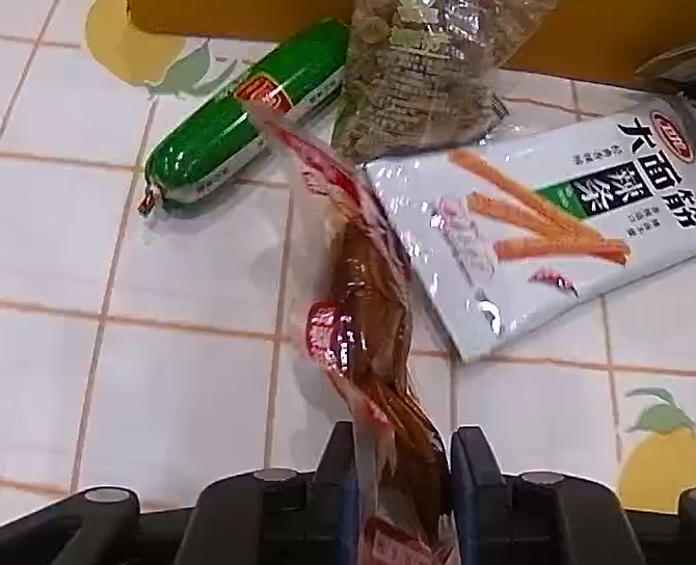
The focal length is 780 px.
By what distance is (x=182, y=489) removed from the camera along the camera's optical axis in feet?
0.616

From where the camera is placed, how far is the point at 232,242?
8.74 inches

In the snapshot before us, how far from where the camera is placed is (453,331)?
0.208m

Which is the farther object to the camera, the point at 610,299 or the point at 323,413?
the point at 610,299

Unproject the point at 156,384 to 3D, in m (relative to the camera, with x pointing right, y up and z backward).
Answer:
(-0.051, -0.027, -0.199)

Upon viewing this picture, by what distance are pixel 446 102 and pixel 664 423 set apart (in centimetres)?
11.4

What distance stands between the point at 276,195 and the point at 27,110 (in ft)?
0.291

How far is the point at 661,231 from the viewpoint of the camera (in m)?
0.234

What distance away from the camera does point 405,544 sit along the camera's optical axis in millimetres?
144

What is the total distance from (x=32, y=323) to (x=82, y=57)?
9.8 cm

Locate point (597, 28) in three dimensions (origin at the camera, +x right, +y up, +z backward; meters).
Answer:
(0.085, 0.088, -0.248)

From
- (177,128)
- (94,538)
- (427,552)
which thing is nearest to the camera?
(94,538)

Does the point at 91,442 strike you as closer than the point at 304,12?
Yes

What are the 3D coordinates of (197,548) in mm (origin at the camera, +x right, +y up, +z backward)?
(-18, -31, -86)

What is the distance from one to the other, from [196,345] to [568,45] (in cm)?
16.2

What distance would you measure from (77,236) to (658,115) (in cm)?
19.9

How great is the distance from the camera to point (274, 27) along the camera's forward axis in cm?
25.4

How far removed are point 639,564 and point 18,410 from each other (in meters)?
0.164

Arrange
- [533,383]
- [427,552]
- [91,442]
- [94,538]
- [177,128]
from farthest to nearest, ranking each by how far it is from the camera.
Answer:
[177,128], [533,383], [91,442], [427,552], [94,538]

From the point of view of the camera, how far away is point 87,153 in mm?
230

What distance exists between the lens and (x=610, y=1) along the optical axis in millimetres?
236

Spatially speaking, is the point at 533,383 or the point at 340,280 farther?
the point at 533,383

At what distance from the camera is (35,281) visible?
208 millimetres
